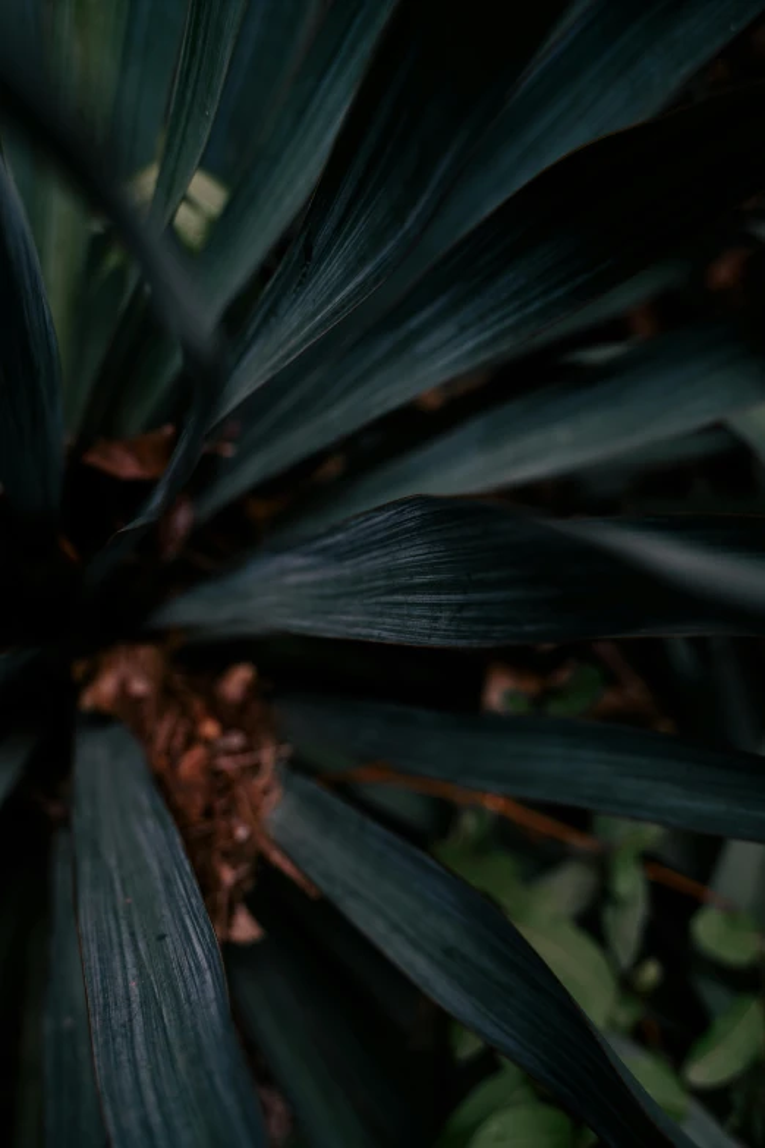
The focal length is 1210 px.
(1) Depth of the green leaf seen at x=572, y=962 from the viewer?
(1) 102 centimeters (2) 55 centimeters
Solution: (2)
